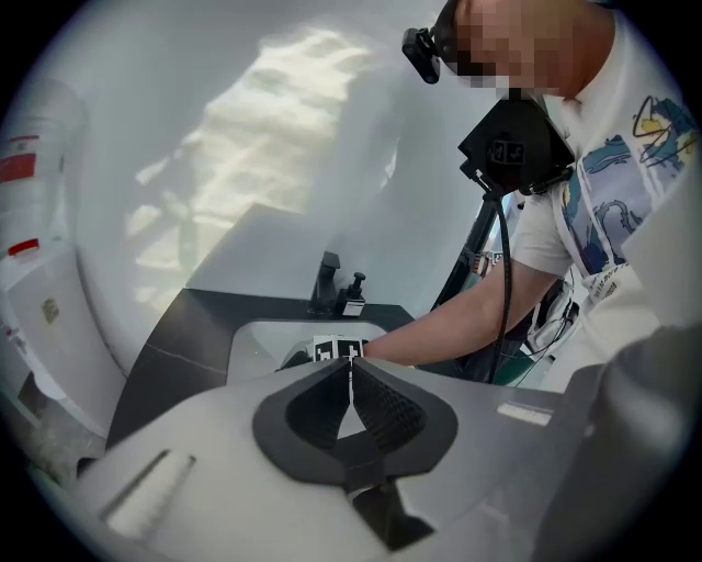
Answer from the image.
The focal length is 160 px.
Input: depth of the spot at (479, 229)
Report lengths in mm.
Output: 1225 mm
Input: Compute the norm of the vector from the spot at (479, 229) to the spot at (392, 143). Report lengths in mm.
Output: 1313 mm
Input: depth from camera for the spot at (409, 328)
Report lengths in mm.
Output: 273 mm
